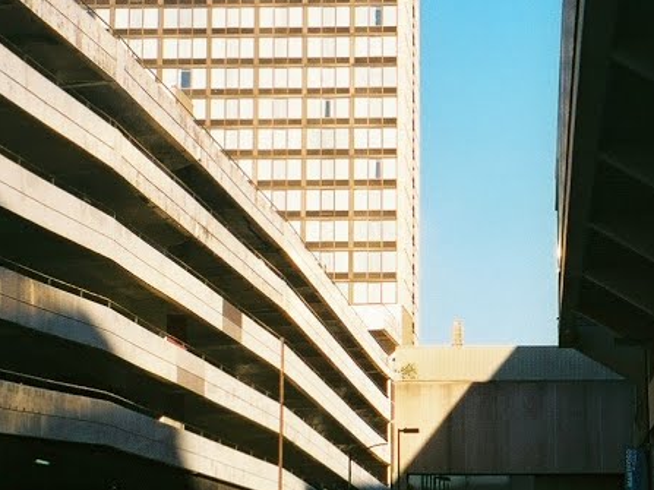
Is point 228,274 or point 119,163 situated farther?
point 228,274

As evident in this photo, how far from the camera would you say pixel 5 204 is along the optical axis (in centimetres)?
4193

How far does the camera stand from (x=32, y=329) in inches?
1727

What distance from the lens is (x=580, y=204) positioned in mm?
50058

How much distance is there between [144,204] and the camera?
54055mm

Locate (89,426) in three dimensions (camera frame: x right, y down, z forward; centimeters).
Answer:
(-708, 543, 4750)

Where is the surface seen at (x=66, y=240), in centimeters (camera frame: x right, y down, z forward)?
(-752, -12, 4615)

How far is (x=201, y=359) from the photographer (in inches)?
2430

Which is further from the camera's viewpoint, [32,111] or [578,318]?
[578,318]

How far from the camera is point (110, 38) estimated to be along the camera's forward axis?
1990 inches

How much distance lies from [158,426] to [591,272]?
18391 millimetres

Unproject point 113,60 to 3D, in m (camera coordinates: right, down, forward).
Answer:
(-6.72, -5.80, 50.48)

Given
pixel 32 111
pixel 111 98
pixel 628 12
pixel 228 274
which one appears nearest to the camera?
pixel 628 12

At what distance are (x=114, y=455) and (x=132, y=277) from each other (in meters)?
5.77

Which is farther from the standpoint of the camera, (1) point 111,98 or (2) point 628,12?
(1) point 111,98

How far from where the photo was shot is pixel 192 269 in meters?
64.3

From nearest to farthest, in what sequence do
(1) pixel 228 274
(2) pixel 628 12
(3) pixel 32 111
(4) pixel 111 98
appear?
(2) pixel 628 12
(3) pixel 32 111
(4) pixel 111 98
(1) pixel 228 274

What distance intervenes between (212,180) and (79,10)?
1503 centimetres

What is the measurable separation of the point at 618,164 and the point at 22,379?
58.9 feet

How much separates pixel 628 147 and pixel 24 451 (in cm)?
1881

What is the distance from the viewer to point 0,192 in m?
41.7

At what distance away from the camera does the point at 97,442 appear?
157 ft

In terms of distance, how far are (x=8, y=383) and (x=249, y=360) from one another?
28.4 metres
